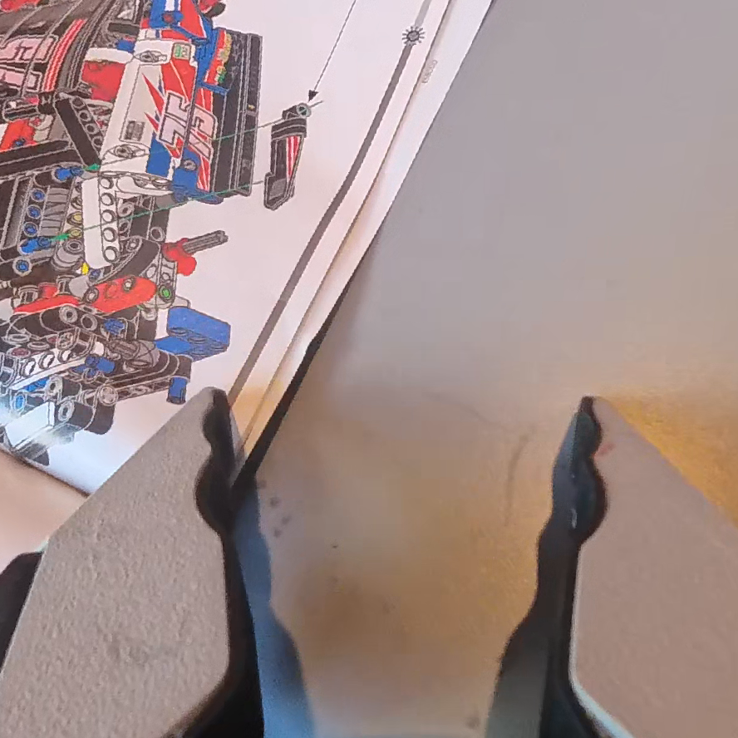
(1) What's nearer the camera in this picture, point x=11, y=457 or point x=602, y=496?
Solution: point x=602, y=496
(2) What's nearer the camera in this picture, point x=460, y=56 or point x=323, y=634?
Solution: point x=323, y=634
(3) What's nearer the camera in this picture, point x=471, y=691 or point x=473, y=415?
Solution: point x=471, y=691
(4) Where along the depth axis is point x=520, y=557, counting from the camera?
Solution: around 140 mm
